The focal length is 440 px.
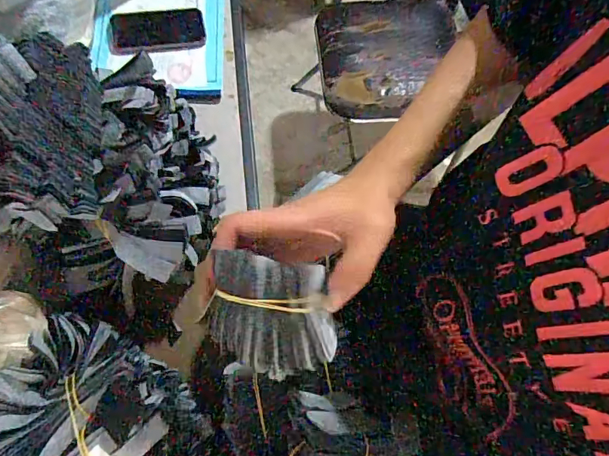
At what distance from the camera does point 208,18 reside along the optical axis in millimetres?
767

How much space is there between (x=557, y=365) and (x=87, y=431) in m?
0.415

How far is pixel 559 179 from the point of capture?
243mm

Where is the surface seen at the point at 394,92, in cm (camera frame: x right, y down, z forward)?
(23.2, -35.4, 120.8)

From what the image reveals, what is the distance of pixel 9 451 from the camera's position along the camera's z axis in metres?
0.416

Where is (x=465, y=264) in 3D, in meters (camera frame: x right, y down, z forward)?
(0.104, 0.024, 0.295)

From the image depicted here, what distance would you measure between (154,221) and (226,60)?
0.394m

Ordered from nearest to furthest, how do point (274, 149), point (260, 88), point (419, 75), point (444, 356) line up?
point (444, 356)
point (419, 75)
point (274, 149)
point (260, 88)

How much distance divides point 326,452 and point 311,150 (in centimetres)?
131.6

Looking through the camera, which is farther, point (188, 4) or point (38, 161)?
point (188, 4)

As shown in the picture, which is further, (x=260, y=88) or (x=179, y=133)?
(x=260, y=88)

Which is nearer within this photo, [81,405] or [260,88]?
[81,405]

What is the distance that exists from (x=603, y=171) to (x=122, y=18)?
0.756 metres

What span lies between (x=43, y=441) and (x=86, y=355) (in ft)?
0.303

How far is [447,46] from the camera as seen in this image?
136.2 cm

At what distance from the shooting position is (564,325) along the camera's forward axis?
9.28 inches

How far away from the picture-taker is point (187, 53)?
2.424 feet

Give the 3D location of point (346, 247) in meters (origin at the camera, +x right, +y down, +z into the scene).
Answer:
(0.028, 0.014, 0.302)

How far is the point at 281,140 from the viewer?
1.532 meters

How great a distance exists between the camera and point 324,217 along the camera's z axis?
0.316 m

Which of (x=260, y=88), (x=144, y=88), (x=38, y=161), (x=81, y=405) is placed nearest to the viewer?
(x=38, y=161)

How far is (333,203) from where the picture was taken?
0.325 meters

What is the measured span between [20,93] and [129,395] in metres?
0.305
